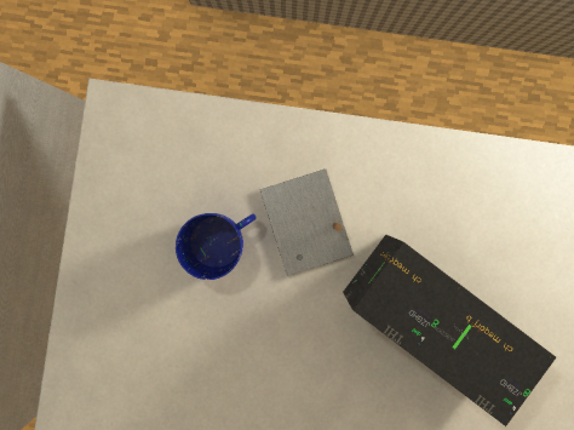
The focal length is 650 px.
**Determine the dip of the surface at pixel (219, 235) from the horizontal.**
0 deg

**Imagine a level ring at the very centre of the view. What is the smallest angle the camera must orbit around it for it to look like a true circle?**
2 deg

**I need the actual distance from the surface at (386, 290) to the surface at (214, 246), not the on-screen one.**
282 mm

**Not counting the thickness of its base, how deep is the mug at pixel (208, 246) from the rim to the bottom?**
87 mm

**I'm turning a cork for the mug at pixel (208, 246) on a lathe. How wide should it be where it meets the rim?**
86 mm

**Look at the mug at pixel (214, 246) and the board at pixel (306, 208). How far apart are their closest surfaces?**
26 mm

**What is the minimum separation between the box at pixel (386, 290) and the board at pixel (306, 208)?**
21 mm

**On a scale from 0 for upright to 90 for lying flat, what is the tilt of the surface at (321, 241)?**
90 deg

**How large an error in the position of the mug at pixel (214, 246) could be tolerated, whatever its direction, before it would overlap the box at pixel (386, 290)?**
159 mm

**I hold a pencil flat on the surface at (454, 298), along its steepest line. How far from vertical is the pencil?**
90 deg

